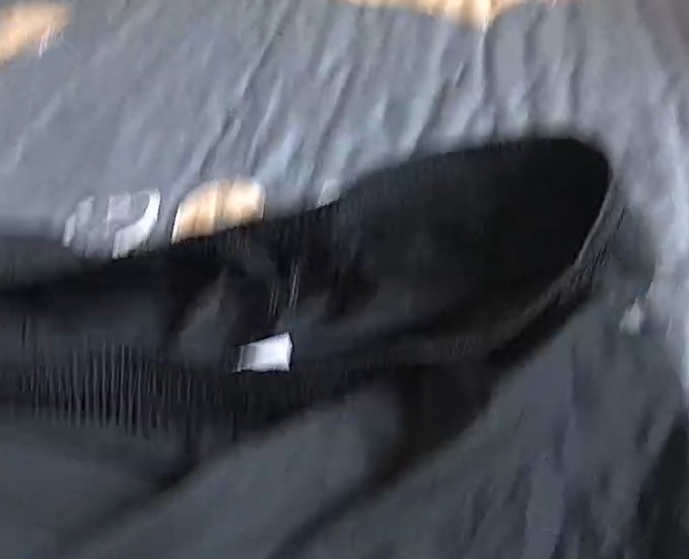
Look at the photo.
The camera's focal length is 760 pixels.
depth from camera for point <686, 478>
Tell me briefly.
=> About 0.25 meters.
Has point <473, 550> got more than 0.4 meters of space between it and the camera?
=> No.
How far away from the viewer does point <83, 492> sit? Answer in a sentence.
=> Point <83, 492> sits about 0.25 meters away.
